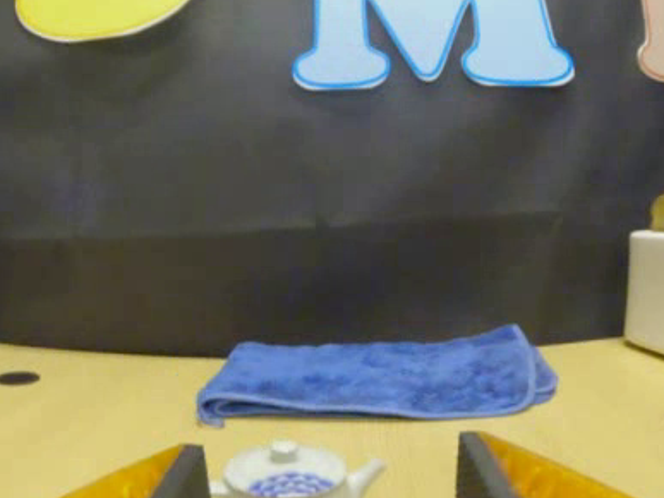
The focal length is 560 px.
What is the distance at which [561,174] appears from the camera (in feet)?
2.291

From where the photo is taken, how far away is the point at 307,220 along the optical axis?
2.308 feet

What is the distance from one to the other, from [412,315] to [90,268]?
0.451 metres

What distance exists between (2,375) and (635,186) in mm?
922

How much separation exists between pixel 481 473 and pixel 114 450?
15.87 inches

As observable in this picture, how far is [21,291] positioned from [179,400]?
35.9 cm

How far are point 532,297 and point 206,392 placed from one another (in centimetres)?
45.3

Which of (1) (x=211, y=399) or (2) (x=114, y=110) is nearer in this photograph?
(1) (x=211, y=399)

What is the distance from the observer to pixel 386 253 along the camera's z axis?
0.709 m

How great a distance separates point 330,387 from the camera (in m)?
0.541

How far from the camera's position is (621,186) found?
702mm

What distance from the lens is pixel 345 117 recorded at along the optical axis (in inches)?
27.42

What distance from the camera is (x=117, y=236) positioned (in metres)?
0.703

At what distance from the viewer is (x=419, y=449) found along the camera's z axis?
1.442 ft

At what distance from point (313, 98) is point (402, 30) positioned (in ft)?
0.552

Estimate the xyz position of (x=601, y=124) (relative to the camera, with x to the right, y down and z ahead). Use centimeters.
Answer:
(38.7, -19.6, 69.7)

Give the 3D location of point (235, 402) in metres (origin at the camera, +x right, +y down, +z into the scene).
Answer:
(-0.097, 0.179, 0.534)

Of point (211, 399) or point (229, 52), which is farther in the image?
point (229, 52)

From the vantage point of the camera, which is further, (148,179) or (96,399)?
(148,179)

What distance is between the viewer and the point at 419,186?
0.700 m

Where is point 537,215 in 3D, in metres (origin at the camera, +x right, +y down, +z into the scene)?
(0.279, -0.048, 0.702)
